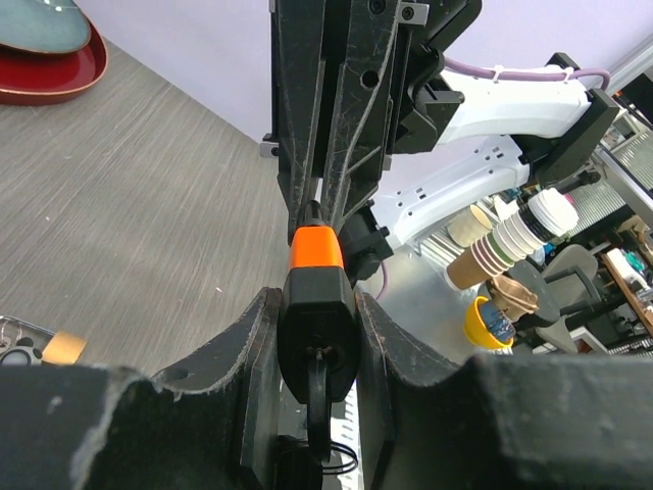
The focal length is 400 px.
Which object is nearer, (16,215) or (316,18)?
(316,18)

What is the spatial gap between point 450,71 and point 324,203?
0.26 meters

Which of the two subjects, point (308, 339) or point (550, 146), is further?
point (550, 146)

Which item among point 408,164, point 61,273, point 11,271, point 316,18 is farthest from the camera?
point 408,164

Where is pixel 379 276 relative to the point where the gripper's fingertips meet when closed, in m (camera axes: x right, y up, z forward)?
(0.098, -0.035, 0.591)

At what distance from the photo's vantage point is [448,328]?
0.79 metres

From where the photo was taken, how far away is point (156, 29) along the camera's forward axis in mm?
654

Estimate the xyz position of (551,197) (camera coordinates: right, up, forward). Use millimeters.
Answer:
(429, 95, 761)

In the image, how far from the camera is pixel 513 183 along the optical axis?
0.48m

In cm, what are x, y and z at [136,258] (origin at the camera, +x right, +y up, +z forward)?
(-21.3, -1.3, 44.4)

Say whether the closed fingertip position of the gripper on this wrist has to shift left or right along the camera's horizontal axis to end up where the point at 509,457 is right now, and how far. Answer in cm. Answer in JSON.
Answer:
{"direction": "right", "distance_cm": 1.8}

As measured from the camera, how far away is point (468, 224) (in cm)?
104.0

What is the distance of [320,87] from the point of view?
186 mm

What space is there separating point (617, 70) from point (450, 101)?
1.782 feet

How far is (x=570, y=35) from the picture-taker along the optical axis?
0.64 metres

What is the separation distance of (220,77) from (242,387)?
28.81 inches

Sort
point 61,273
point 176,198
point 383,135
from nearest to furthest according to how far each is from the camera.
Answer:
1. point 383,135
2. point 61,273
3. point 176,198

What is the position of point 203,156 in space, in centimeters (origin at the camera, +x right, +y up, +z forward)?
(-19.3, 14.0, 62.1)

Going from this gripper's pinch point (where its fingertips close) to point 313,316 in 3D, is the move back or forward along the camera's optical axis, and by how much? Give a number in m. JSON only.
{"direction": "back", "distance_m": 0.043}

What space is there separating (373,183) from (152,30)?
2.037ft

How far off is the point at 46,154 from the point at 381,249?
40.7 centimetres

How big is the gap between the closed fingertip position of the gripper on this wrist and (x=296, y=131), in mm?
79

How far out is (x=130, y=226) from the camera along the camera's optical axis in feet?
1.52

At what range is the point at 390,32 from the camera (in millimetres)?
182

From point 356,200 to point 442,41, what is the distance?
0.16 m

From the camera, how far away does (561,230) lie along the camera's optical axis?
752 millimetres

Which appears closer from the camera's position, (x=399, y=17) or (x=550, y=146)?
(x=399, y=17)
